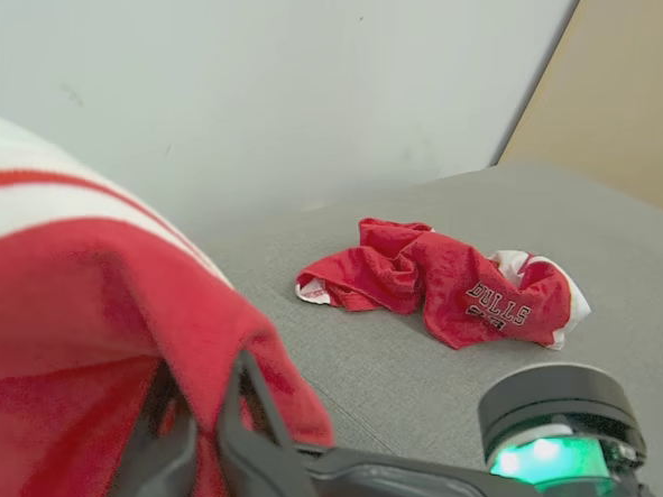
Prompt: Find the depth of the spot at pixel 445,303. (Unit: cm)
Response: Its depth is about 55.4 centimetres.

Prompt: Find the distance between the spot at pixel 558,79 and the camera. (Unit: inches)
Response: The depth is 65.7 inches.

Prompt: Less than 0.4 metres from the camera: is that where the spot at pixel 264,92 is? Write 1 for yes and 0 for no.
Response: 0

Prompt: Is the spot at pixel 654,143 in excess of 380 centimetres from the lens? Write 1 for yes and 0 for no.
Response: 0

